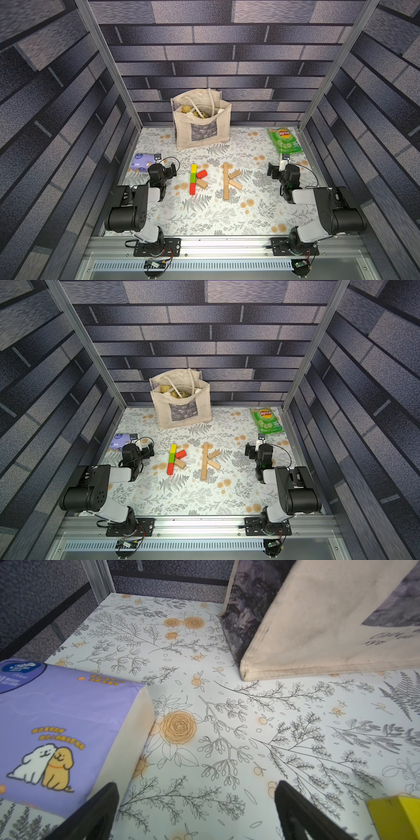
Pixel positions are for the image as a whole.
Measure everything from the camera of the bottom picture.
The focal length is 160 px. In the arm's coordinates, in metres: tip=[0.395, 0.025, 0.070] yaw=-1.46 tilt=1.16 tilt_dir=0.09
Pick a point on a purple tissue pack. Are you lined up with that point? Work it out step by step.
Purple tissue pack: pixel (36, 729)
Spot straight below the gripper: (192, 805)
Offset right in the picture ≈ -0.103 m
Offset up in the picture ≈ 0.032 m
Picture right, in the arm's axes = (cos(yaw), sin(yaw)) = (cos(-1.46), sin(-1.46)) = (0.111, -0.994)
Picture up, in the arm's axes = (-sin(yaw), cos(yaw)) = (0.994, 0.111)
Move = offset right × picture right + offset up × picture up = -0.103 × (0.111, -0.994) + 0.032 × (0.994, 0.111) = (0.020, 0.106) m
New position = tip + move = (0.395, 0.025) + (0.020, 0.106) = (0.415, 0.131) m
Distance to move = √(0.020² + 0.106²) = 0.108 m
Lined up (within 0.02 m)? 0.108 ≥ 0.02, so no
